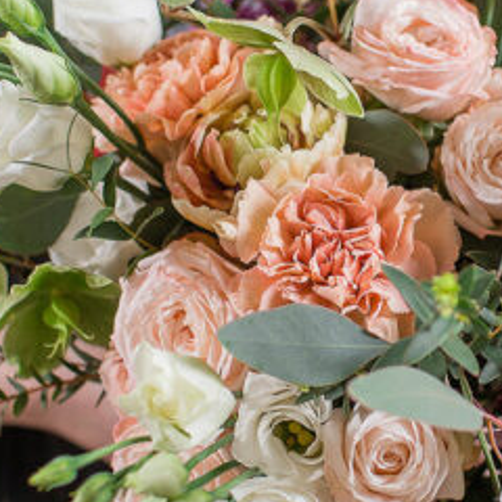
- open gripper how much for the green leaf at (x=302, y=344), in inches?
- Approximately 0.9 in
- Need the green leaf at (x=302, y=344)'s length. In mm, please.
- Approximately 51 mm
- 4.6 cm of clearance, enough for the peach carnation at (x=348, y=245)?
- No
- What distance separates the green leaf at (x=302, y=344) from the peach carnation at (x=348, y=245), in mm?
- Approximately 43 mm
